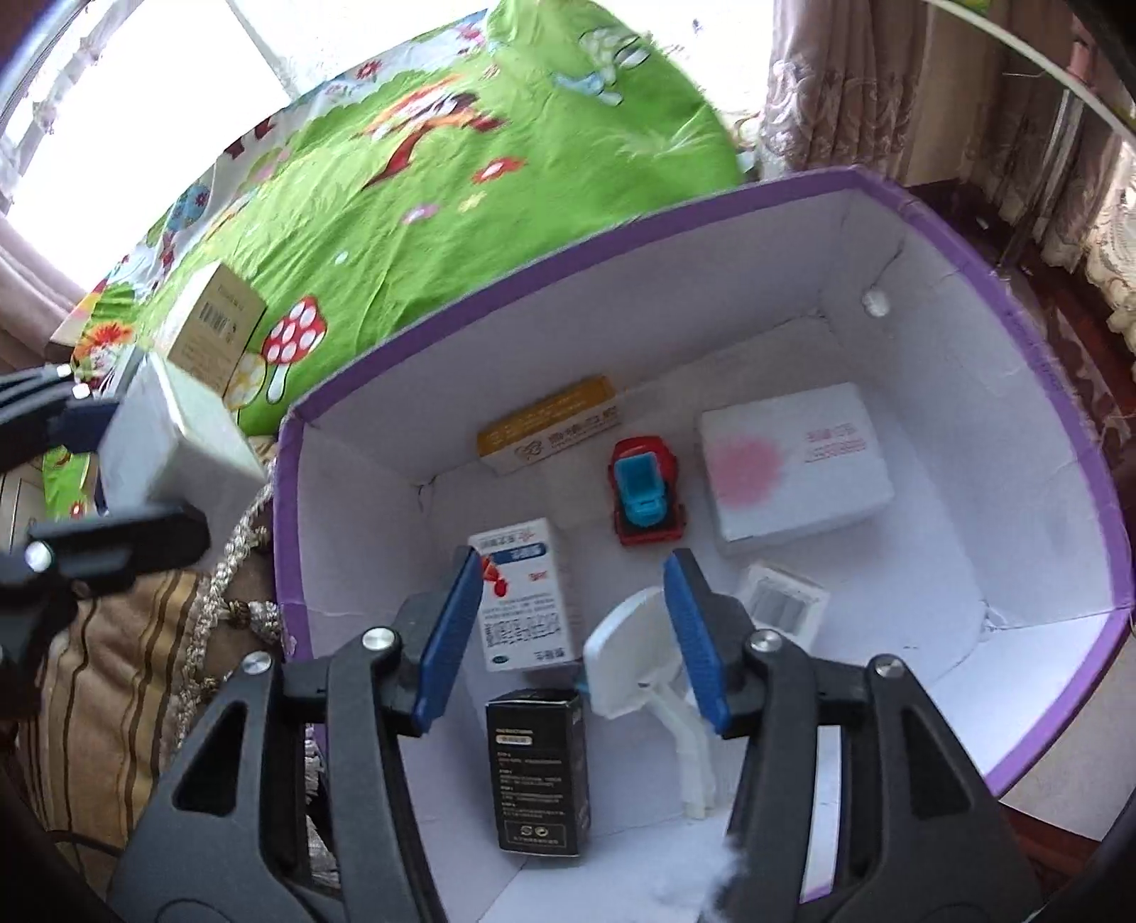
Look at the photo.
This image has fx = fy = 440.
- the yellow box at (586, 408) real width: 3.0 centimeters
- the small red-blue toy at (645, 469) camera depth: 18.8 centimeters
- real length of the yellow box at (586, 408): 7.8 centimeters
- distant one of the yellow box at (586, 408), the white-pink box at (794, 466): the yellow box
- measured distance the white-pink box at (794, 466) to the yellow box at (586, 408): 10.8 centimeters
